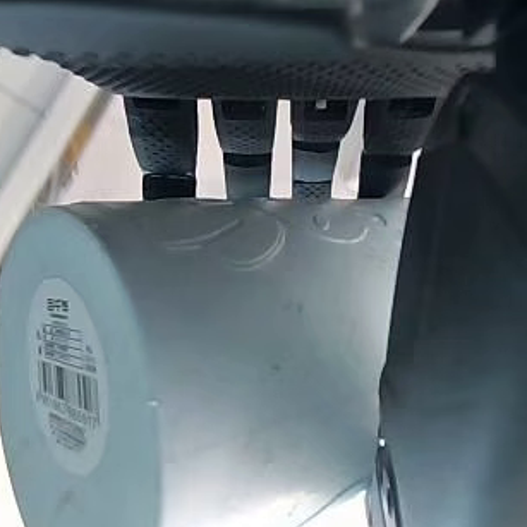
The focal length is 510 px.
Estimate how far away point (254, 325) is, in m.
0.085
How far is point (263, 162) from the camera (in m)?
0.147
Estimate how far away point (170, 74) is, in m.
0.078
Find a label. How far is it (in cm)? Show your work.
Position in the image: (71, 387)
Opposite edges: (54, 280), (82, 474)
Apparent size = sqrt((82 - 54)**2 + (474 - 280)**2) = 196 px
Physical size ~ 3.5 cm
Depth = focal length * physical size / apparent size = 510 * 3.5 / 196 = 9.1 cm
